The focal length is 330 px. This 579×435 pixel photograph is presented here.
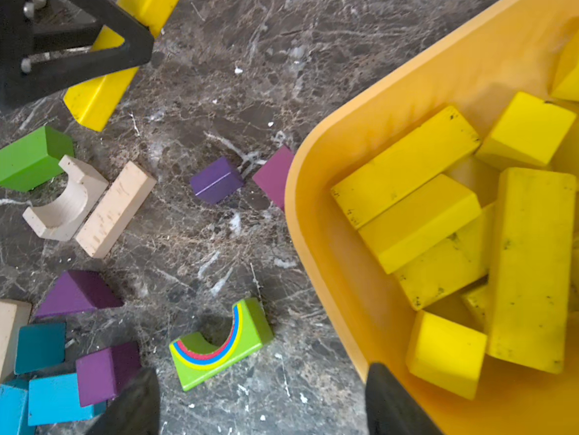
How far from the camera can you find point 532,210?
180 millimetres

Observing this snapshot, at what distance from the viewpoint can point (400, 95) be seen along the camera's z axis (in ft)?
0.614

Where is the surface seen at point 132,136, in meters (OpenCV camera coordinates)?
(-0.141, -0.068, 0.282)

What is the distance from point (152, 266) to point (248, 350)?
0.106 m

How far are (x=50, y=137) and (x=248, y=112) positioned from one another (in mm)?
176

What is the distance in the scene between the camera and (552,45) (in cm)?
21.8

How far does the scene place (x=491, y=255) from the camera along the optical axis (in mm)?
195

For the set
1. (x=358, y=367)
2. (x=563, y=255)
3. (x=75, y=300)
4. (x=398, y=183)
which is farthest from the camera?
(x=75, y=300)

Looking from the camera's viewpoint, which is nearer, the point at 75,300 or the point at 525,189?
the point at 525,189

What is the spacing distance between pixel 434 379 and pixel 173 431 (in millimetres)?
172

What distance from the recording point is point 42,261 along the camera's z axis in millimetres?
280

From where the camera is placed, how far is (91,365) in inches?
8.68

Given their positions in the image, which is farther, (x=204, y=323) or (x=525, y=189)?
(x=204, y=323)

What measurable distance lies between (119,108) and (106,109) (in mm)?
119

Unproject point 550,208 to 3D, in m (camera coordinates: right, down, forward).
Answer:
(0.130, -0.005, 0.179)

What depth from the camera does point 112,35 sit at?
17.3 centimetres

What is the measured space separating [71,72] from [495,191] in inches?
9.62

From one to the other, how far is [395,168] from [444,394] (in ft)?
0.384

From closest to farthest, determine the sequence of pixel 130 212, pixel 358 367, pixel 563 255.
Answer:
pixel 358 367
pixel 563 255
pixel 130 212

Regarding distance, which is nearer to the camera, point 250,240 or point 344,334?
point 344,334

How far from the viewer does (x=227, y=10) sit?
0.283 meters

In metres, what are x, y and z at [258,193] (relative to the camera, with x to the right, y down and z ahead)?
(-0.024, -0.017, 0.249)

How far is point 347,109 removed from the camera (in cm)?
17.5
